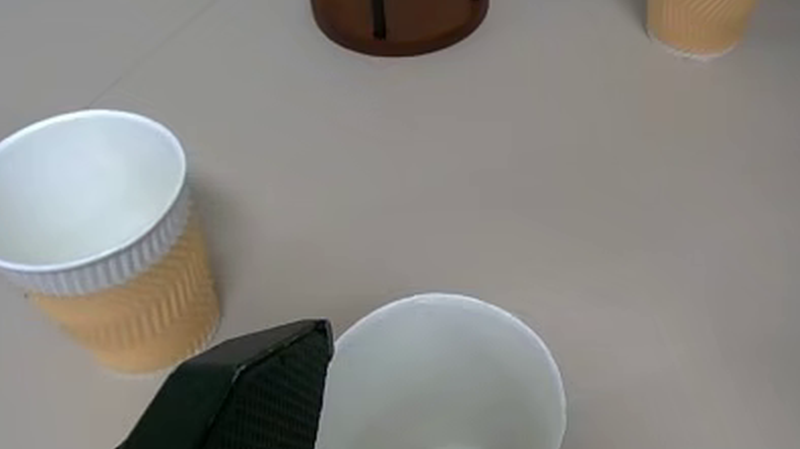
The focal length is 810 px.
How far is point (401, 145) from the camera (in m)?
0.405
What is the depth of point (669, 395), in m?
0.325
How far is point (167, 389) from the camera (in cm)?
7.6
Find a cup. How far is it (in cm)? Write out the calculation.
Position in the image: (76, 204)
Edges: (7, 138), (217, 318)
Span in pixels = √((217 − 7)² + (318 − 138)²) = 277 px
Real span ≈ 9.9 cm
Distance from the camera = focal length × real span ÷ span in pixels = 810 × 9.9 ÷ 277 = 28.9 cm
